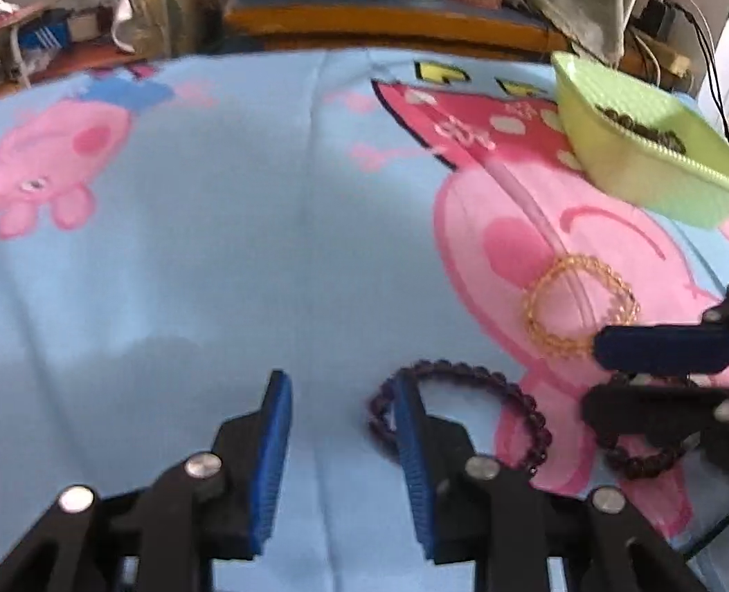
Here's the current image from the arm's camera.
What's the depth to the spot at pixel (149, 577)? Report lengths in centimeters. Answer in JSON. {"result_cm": 4.8}
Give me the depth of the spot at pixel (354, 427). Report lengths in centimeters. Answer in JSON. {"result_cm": 13.6}
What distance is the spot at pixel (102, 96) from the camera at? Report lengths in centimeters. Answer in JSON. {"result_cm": 26.7}
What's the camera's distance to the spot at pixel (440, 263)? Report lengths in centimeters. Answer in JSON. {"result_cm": 18.7}
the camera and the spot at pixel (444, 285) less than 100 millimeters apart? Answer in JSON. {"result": false}
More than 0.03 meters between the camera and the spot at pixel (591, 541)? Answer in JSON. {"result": true}
